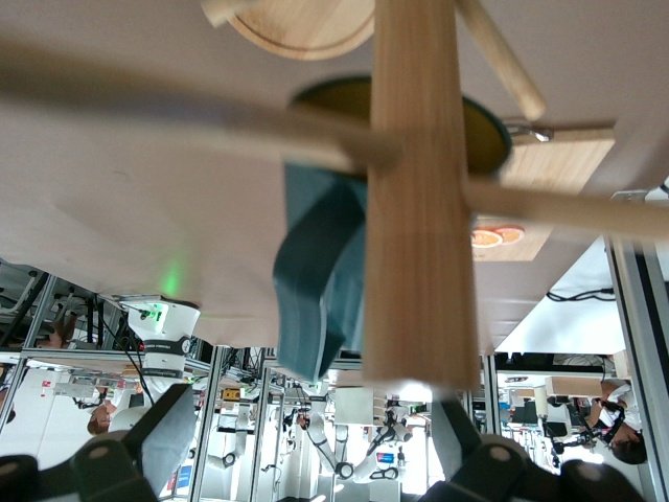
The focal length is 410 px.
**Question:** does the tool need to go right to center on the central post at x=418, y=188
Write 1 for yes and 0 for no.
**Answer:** 1

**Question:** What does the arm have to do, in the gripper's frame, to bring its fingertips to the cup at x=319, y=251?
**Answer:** Right by 0.4 centimetres, up by 6.6 centimetres, back by 1.9 centimetres

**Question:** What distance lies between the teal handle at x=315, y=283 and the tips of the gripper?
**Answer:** 5.8 centimetres

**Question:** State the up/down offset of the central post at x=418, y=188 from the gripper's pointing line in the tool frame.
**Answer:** Up by 8.4 centimetres

